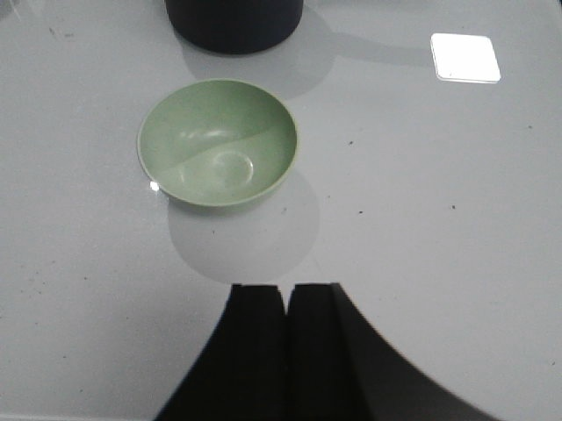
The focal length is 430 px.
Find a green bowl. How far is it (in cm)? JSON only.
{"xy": [217, 144], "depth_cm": 43.5}
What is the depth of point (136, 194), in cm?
39.8
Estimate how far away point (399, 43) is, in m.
0.515
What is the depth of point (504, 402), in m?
0.324
